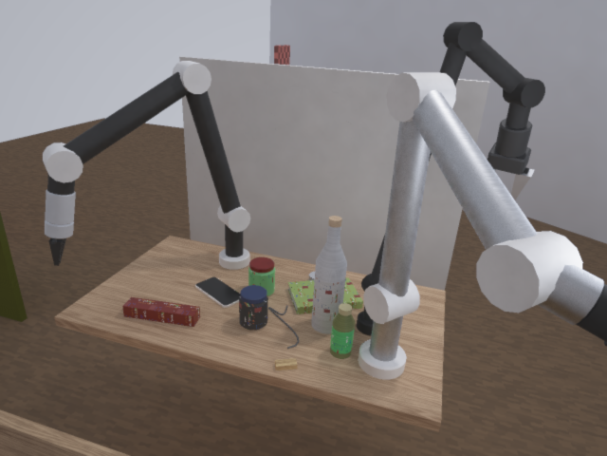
Find the depth of the bottle at (329,279). (Unit: centimeters)
=> 104.1 cm
Find the depth of the jar at (253,307). (Unit: centimeters)
=> 106.9 cm
Find the depth of the box at (161,312). (Unit: centimeters)
=> 110.0 cm
Find the depth of the spot at (362,347). (Unit: centimeters)
=> 101.4 cm
Find the depth of the spot at (60,194). (Unit: centimeters)
=> 101.5 cm
